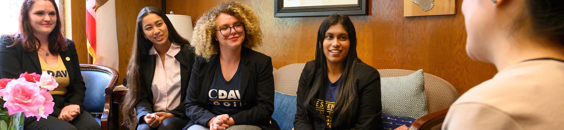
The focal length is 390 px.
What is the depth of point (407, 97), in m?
2.193
